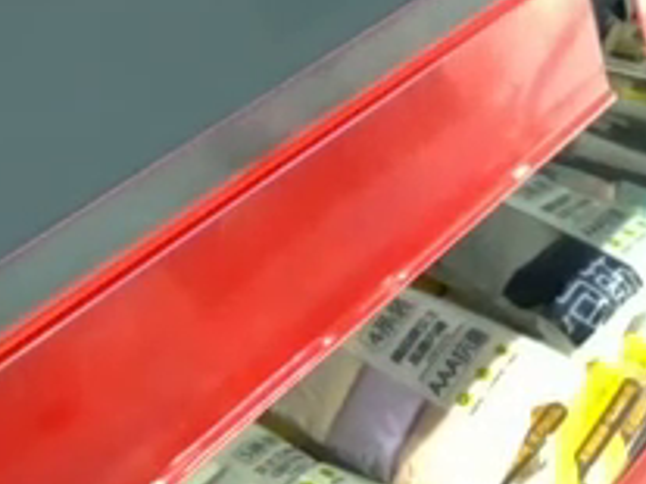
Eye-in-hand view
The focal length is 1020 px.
**Which is nearest the camera out of pixel (254, 7) and pixel (32, 182)?**
Pixel (32, 182)

**Depth to pixel (482, 14), please.**
24.5 centimetres

**What's the depth to pixel (238, 338)?**
19.4 centimetres

**i need the depth for pixel (213, 129)**
19.3 centimetres

**How far is pixel (213, 129) to pixel (238, 338)?**
3.9 centimetres

